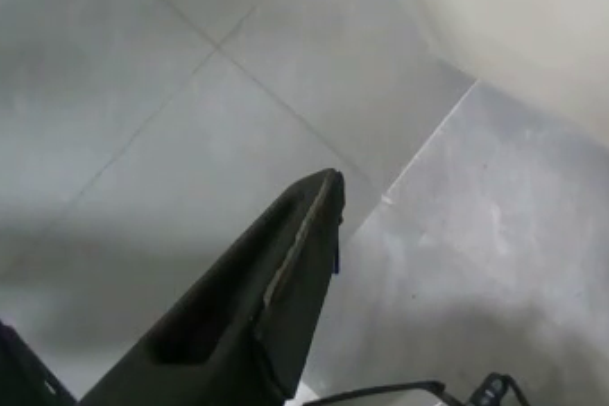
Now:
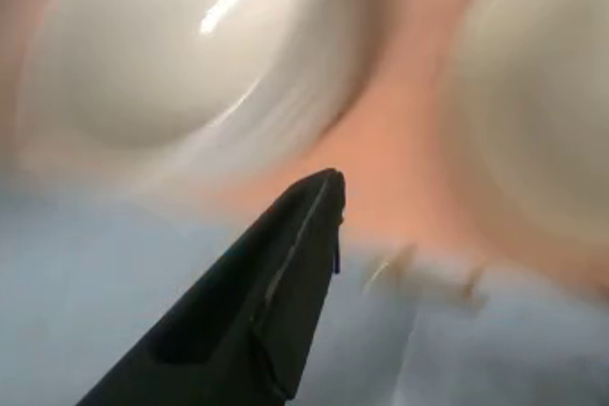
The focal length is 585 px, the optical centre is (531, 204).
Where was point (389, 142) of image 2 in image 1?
out of view
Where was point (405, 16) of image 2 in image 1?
out of view
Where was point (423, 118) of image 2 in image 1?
out of view
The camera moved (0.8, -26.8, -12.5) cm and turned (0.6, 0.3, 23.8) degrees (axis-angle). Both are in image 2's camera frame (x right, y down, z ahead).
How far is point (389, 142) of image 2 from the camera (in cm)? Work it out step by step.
Same point in image 1: out of view, so can't triangulate
Depth by eye ≈ 28.2 cm
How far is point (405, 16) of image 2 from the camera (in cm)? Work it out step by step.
Same point in image 1: out of view, so can't triangulate
Depth by eye ≈ 29.6 cm
